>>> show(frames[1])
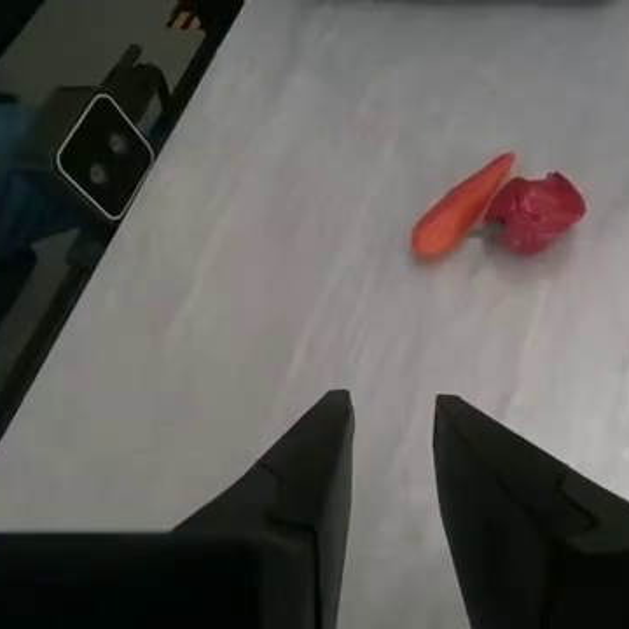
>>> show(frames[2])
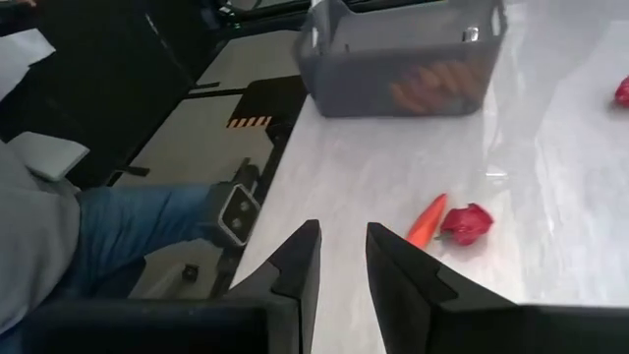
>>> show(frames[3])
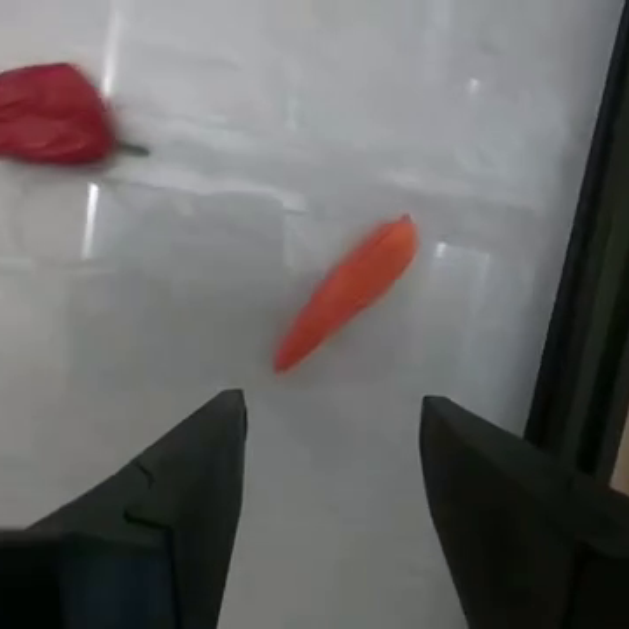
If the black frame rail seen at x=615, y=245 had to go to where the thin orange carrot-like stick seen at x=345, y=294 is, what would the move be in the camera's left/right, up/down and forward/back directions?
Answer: Left by 8.0 centimeters, down by 1.5 centimeters and back by 0.2 centimeters.
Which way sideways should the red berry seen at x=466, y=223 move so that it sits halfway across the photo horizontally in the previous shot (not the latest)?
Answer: Left.
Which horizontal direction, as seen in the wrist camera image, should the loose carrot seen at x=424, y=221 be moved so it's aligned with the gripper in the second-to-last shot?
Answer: Left.
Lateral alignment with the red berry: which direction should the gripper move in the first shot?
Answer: Right.
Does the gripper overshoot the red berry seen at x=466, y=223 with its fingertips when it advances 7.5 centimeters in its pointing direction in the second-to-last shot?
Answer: No.
